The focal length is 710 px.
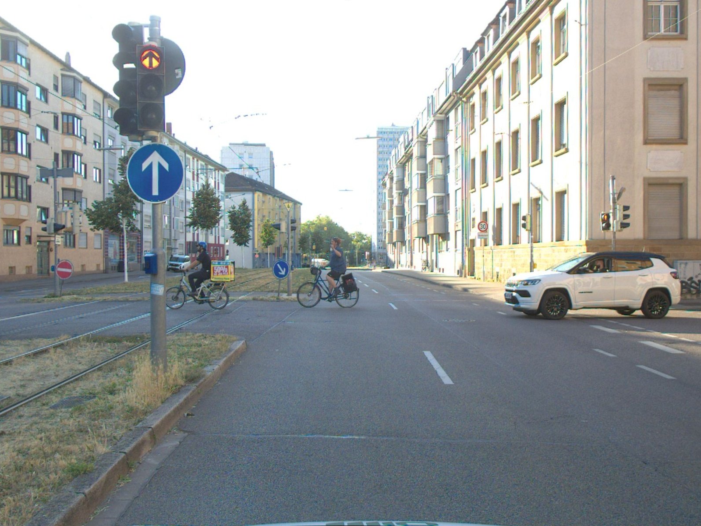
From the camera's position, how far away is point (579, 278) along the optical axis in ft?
58.0

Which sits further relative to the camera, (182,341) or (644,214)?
(644,214)

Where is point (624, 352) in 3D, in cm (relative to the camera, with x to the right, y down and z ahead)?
(450, 140, 1168)

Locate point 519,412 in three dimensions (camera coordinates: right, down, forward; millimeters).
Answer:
(1686, 1425, 7086)

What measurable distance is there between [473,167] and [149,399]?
131 ft

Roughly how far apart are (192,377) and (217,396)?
334 millimetres

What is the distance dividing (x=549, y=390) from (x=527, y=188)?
25.3m

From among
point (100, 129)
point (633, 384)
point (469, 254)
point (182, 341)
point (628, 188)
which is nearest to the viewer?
point (633, 384)

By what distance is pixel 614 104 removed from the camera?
25231mm

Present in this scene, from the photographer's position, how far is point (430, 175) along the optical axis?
56706 mm

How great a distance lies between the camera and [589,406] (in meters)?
7.41

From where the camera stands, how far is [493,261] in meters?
38.7

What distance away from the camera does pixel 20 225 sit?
153 ft

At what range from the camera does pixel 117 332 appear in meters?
13.6

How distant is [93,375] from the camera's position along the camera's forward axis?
8.46m

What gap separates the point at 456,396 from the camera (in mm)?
7824

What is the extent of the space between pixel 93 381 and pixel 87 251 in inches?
2152

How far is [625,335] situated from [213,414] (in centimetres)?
982

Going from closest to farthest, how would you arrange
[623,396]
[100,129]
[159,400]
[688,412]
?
[159,400] → [688,412] → [623,396] → [100,129]

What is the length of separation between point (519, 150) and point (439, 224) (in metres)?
20.3

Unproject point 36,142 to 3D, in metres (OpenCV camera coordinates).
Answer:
(-22.09, -8.09, 49.49)

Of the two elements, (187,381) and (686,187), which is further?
(686,187)

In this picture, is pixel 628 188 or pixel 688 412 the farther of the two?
pixel 628 188
